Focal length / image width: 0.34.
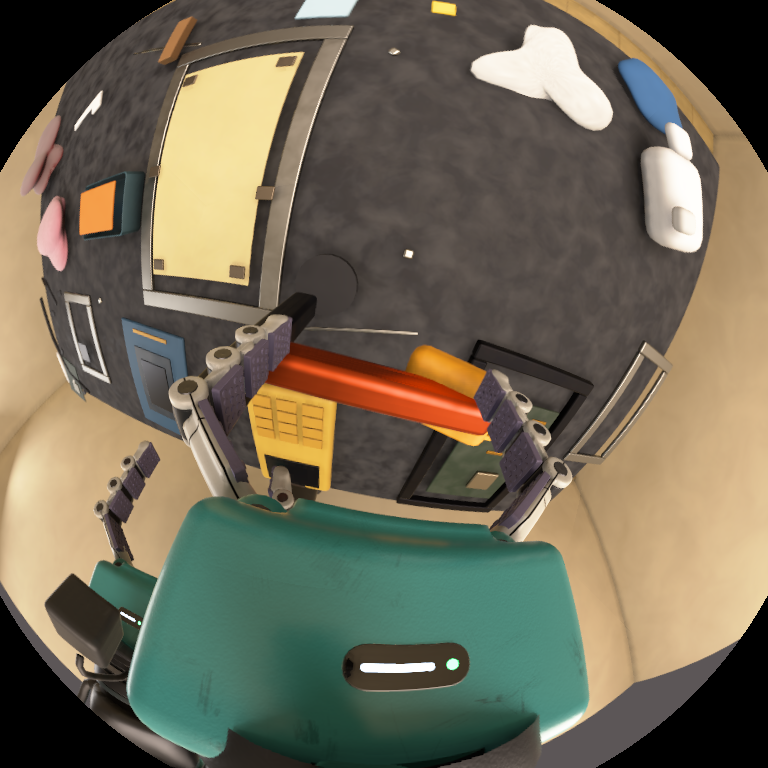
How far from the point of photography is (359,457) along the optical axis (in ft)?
1.832

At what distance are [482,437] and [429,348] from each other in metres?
0.079

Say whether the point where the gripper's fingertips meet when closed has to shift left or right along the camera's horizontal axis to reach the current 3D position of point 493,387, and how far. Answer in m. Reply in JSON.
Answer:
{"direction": "right", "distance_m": 0.058}

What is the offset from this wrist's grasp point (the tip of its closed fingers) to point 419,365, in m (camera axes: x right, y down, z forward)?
(0.021, 0.002, 0.032)

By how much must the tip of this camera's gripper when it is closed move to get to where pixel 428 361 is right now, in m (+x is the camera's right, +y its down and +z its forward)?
(0.027, -0.001, 0.029)

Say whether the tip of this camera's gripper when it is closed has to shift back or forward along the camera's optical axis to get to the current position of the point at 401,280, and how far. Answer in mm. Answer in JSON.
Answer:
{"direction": "forward", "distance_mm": 201}

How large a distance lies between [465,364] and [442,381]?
0.021 metres

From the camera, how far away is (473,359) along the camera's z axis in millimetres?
393

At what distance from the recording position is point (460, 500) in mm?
648

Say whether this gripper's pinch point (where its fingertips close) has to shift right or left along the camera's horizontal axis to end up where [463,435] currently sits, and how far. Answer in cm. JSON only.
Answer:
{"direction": "right", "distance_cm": 5.8}

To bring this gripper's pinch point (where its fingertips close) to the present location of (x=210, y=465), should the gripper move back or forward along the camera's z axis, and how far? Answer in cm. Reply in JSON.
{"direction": "back", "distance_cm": 8.9}

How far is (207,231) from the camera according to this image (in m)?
0.288

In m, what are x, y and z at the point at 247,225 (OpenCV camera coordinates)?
(-0.191, -0.222, 0.289)

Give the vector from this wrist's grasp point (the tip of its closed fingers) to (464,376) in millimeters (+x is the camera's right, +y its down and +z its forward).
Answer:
(52, 9, 25)

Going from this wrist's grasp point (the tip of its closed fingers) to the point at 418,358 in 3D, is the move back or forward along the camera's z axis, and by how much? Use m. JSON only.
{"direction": "forward", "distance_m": 0.032}

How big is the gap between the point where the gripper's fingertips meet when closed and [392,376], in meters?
0.024

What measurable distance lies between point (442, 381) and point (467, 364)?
0.023m

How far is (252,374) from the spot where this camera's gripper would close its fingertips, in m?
0.076

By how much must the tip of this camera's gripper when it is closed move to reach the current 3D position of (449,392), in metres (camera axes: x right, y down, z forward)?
(0.041, 0.020, 0.026)

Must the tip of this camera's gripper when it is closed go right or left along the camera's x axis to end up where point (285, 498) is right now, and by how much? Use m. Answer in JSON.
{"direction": "left", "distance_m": 0.068}
